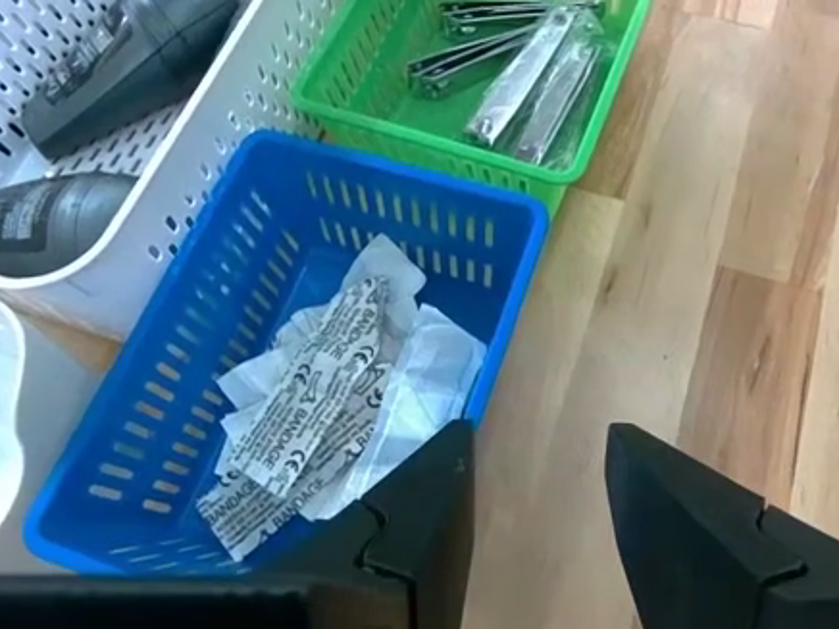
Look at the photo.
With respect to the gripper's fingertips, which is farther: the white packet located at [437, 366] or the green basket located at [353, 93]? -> the green basket
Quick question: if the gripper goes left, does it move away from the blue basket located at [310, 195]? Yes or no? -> no
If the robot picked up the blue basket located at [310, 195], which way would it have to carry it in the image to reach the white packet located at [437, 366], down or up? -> down
